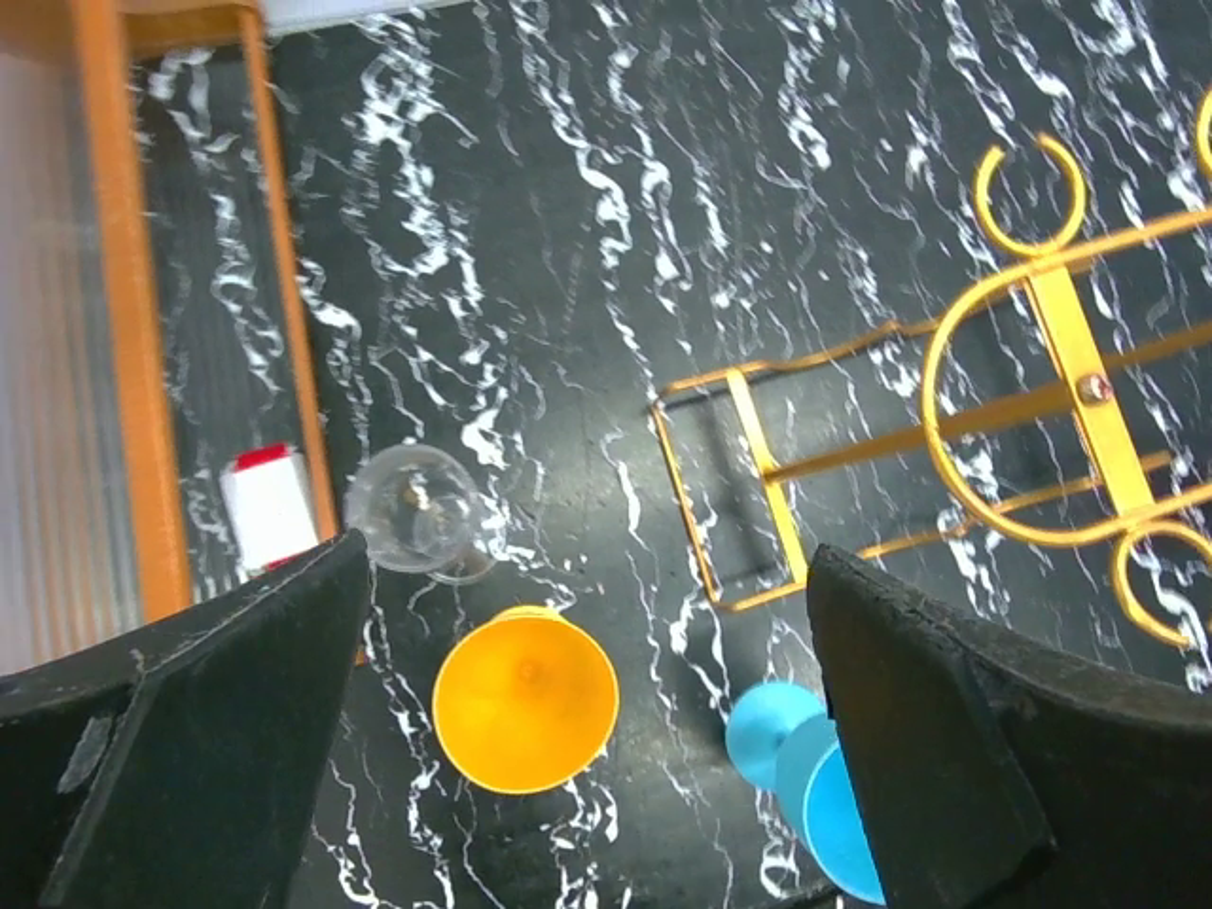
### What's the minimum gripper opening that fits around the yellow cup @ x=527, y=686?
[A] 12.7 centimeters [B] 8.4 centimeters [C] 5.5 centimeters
[B] 8.4 centimeters

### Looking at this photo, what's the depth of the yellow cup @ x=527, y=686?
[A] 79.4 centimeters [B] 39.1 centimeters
[B] 39.1 centimeters

